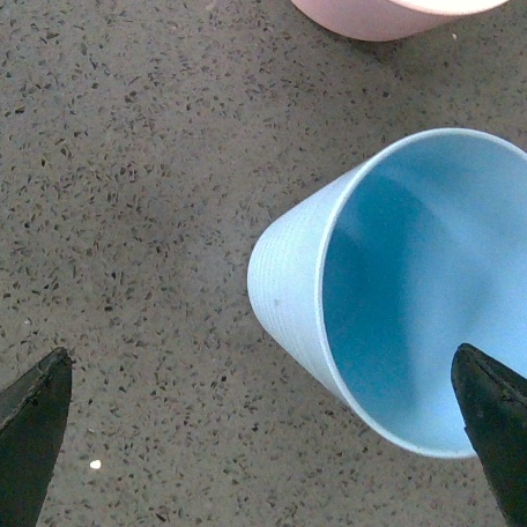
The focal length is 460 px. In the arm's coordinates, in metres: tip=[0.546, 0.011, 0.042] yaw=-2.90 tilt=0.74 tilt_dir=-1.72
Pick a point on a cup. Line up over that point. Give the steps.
Cup: pixel (444, 244)
Spot straight below the gripper: (174, 342)
Offset right in the image ≈ 0.074 m
Offset up in the image ≈ 0.034 m
Image right, in the arm's axes = (cos(yaw), sin(yaw)) = (cos(-2.90), sin(-2.90)) = (-0.971, -0.239)
Image up, in the arm's axes = (-sin(yaw), cos(yaw)) = (0.239, -0.971)
Move = offset right * image right + offset up * image up = 0.074 * (-0.971, -0.239) + 0.034 * (0.239, -0.971) = (-0.064, -0.051) m
New position = tip + move = (0.546, 0.011) + (-0.064, -0.051) = (0.482, -0.040) m
Distance to move = sqrt((-0.064)^2 + (-0.051)^2) = 0.082 m
Already lined up (within 0.02 m)? 0.082 >= 0.02, so no
